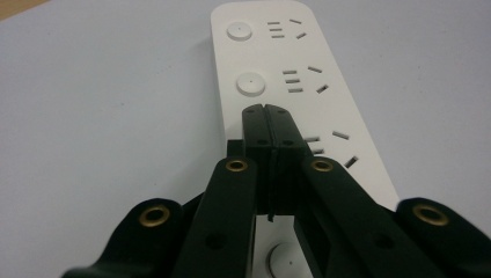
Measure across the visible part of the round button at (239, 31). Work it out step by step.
Actual size ~ 1.5 cm
Opposite edges: (227, 31), (251, 31)
Size in pixels = 251 - 227 = 24 px
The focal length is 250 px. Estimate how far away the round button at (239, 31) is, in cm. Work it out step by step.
Depth = focal length * actual size / size in pixels = 250 * 1.5 / 24 = 15.6 cm
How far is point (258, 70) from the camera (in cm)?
13.9
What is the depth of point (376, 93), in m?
0.175
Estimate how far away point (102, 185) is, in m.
0.133
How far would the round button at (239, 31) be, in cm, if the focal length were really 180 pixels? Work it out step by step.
Depth = focal length * actual size / size in pixels = 180 * 1.5 / 24 = 11.2 cm
